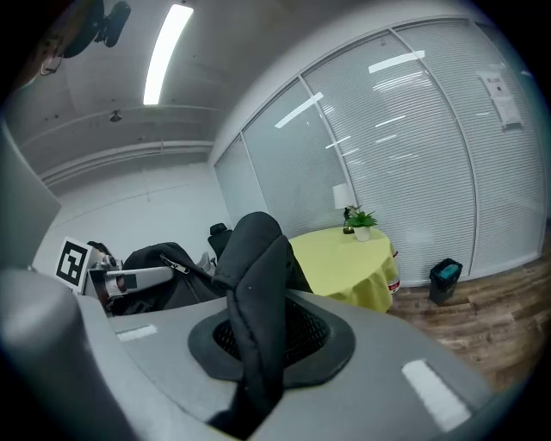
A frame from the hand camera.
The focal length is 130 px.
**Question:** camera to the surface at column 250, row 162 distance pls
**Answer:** 1.80 m

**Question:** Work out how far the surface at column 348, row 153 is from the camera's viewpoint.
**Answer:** 1.02 m

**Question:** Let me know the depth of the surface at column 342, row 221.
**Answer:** 1.24 m

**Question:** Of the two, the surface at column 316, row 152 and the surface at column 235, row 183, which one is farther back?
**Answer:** The surface at column 235, row 183

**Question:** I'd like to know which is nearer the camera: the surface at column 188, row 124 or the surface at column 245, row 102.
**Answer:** The surface at column 245, row 102

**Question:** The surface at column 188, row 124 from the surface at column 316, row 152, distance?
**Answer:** 2.93 m

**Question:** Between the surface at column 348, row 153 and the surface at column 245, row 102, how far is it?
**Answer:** 1.70 m

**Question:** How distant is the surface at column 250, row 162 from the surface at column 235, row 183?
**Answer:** 0.56 m

